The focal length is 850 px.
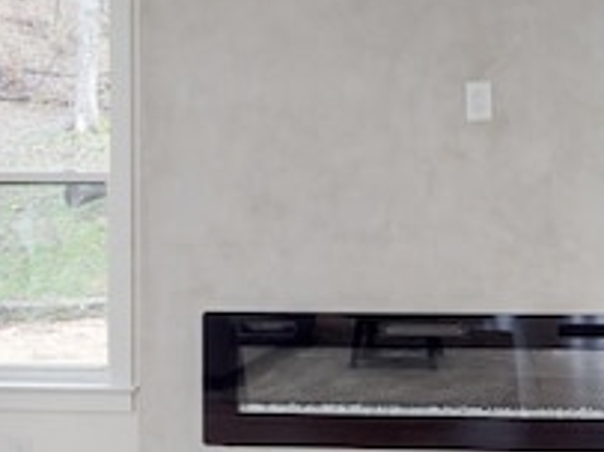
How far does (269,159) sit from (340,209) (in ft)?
0.95

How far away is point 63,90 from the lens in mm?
3386

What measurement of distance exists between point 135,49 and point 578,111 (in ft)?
5.23

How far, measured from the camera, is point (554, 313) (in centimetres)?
264

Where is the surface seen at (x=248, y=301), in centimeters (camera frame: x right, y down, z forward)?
(-16, 25, 291)

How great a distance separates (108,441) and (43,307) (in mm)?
559

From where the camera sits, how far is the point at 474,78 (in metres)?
2.68

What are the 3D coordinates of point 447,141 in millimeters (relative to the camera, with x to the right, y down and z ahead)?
(481, -275, 2709)

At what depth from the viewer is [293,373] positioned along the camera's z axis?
2.89 meters

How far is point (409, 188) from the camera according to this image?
2749 millimetres

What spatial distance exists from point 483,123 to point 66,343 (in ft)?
5.87

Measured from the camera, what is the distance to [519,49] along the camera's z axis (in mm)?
2636

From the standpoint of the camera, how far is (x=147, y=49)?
293 cm

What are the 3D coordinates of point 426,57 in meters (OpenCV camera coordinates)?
(0.41, -0.55, 2.71)

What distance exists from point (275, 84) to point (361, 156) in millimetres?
370

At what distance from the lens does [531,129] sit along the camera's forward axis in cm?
264

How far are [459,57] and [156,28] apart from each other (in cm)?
101

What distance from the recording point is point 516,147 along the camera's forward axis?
8.69 feet
